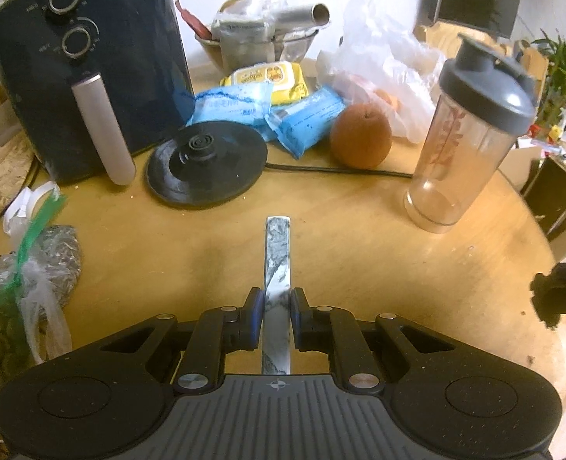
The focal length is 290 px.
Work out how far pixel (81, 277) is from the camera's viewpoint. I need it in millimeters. Around 254 mm.
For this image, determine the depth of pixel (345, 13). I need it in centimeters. Around 32.8 cm.
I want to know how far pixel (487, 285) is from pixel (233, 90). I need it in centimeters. Around 42.1 cm.
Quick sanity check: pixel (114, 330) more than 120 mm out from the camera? Yes.
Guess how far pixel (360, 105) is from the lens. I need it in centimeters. Around 31.9 cm.
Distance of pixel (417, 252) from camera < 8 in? No.
